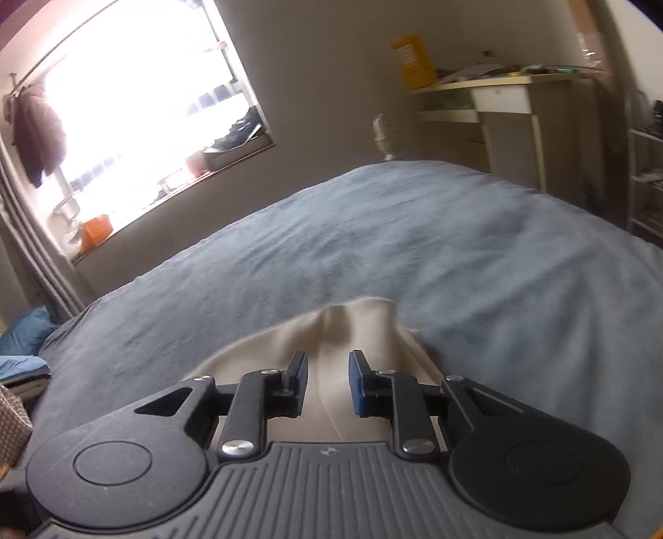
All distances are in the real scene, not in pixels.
The spot at pixel (119,217) lies at a distance from the spot at pixel (308,342) of about 206.5 centimeters.
The picture puts the spot at pixel (308,342) at a depth of 23.0 centimeters.
The range offset of the spot at pixel (431,70) beyond the spot at pixel (518,323) is 85.8 centimeters.
In this image, the spot at pixel (119,217) is behind the spot at pixel (403,395) by roughly 159.1 centimeters.
The spot at pixel (336,29) is at a depth of 110.6 centimeters.
